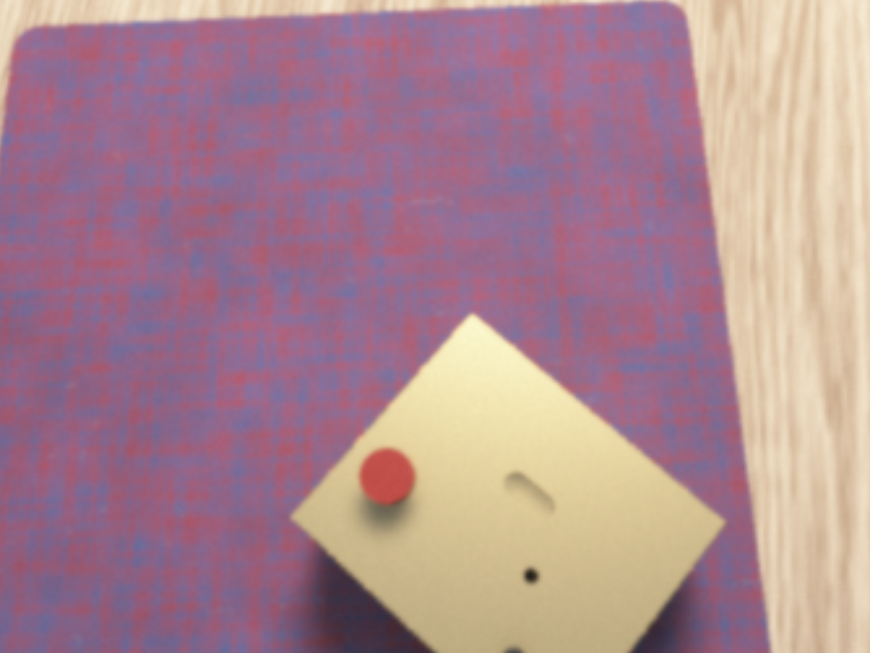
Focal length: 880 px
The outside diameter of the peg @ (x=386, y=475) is 0.8 inches.
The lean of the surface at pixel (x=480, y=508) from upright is 90 degrees.
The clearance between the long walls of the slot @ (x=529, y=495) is 0.4 inches.
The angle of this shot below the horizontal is 74 degrees.
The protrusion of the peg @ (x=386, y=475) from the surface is 0.4 inches.
